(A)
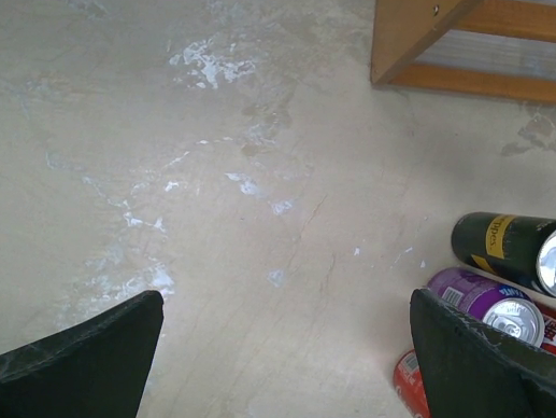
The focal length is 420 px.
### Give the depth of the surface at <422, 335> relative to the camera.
around 127 millimeters

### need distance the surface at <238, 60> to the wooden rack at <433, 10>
around 200 millimeters

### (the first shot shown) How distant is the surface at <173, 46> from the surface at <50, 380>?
around 368 millimeters

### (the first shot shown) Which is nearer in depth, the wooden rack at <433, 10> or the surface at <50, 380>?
the surface at <50, 380>

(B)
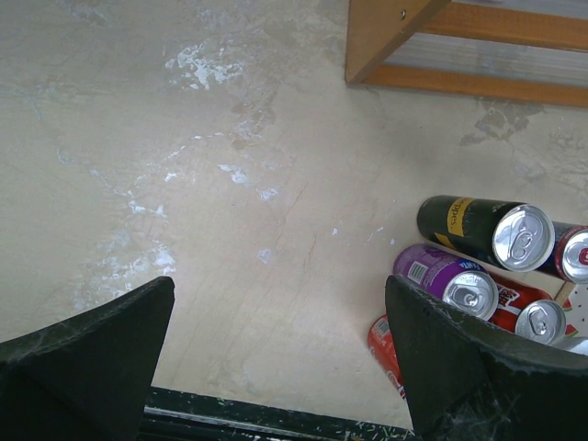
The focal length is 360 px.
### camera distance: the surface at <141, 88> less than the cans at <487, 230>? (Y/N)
N

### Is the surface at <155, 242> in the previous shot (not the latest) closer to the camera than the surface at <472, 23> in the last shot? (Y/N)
N

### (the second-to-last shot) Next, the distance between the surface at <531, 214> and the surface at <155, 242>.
around 388 millimeters

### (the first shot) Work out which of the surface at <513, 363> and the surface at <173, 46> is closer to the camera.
the surface at <513, 363>

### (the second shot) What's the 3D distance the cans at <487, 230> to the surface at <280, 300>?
around 231 millimeters

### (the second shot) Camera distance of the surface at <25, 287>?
around 376 millimeters

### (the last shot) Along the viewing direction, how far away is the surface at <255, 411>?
around 430 millimeters

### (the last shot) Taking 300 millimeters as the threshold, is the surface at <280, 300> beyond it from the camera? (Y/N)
Y

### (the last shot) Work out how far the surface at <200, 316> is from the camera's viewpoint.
around 405 millimeters

